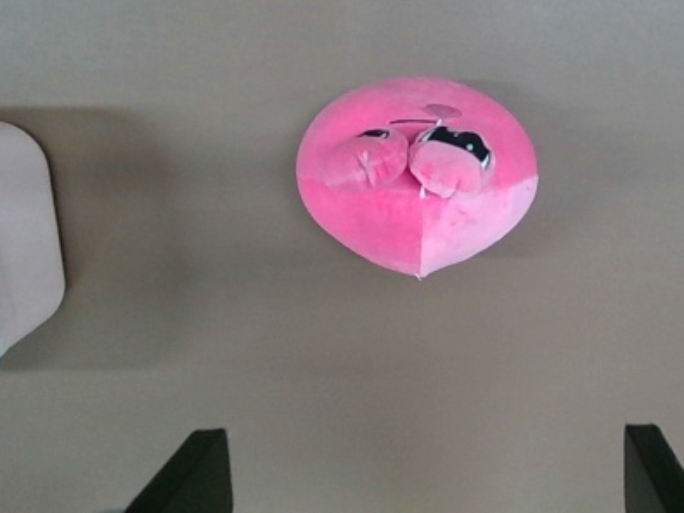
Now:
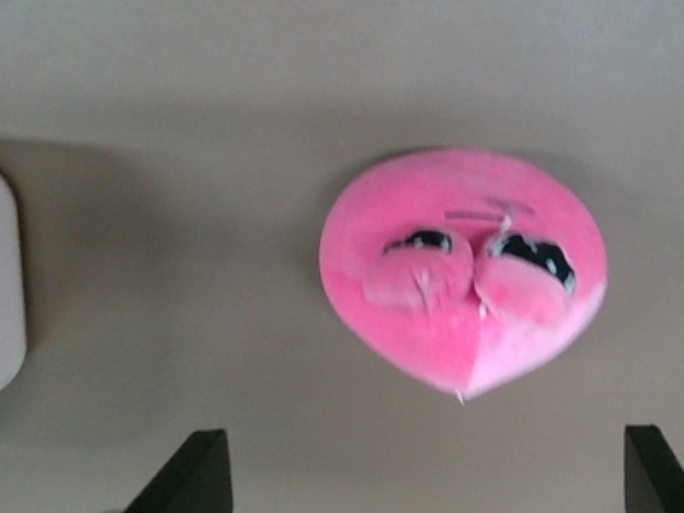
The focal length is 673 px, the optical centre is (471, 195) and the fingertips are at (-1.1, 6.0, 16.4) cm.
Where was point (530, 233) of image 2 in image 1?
[456, 127]
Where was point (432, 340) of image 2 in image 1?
[385, 223]
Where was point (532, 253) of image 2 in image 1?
[454, 138]
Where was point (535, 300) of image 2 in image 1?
[455, 171]
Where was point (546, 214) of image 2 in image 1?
[473, 116]
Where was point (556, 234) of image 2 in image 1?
[481, 131]
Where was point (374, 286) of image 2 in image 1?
[330, 173]
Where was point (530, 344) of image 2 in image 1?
[465, 218]
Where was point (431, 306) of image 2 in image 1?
[373, 180]
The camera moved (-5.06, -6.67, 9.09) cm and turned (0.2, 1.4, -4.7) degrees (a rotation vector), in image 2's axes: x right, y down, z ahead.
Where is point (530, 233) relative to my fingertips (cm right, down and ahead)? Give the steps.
Match in image 1: (456, 127)
Lens distortion: small
Corrected for the turn = (456, 127) rotated by (-0.2, -1.4, 4.7) degrees = (445, 128)
Disparity in y = 128 - 233 = -105 px
Pixels from centre = 128 - 195 = -67 px
Depth = (focal length * move down - pixels from centre * move ahead) / disparity = (673 * (-6.67) - (-67) * 9.09) / (-105) = (-4488.91 - (-609.03)) / (-105) = -3879.88 / (-105) = 37.0 cm
Right of the camera = (x - centre x) * depth / focal length = (530 - 471) * 37.0 / 673 = 3.2 cm
Down from the camera = (y - centre y) * depth / focal length = (233 - 195) * 37.0 / 673 = 2.1 cm
From the fingertips = (right, down, depth) - fingertips = (3.2, 2.1, 37.0) - (-1.1, 6.0, 16.4) = (4.3, -3.9, 20.6) cm
Would closing now pinch that exact spot? no
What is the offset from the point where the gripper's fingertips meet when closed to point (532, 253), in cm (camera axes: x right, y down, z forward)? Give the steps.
Match in image 1: (454, 138)
Lens distortion: small
Corrected for the turn = (454, 138) rotated by (-0.2, -1.4, 4.7) degrees = (442, 138)
Disparity in y = 138 - 253 = -115 px
Pixels from centre = 138 - 195 = -57 px
Depth = (focal length * move down - pixels from centre * move ahead) / disparity = (673 * (-6.67) - (-57) * 9.09) / (-115) = (-4488.91 - (-518.13)) / (-115) = -3970.78 / (-115) = 34.5 cm
Right of the camera = (x - centre x) * depth / focal length = (532 - 471) * 34.5 / 673 = 3.1 cm
Down from the camera = (y - centre y) * depth / focal length = (253 - 195) * 34.5 / 673 = 3.0 cm
From the fingertips = (right, down, depth) - fingertips = (3.1, 3.0, 34.5) - (-1.1, 6.0, 16.4) = (4.2, -3.0, 18.1) cm
Would closing now pinch that exact spot? no
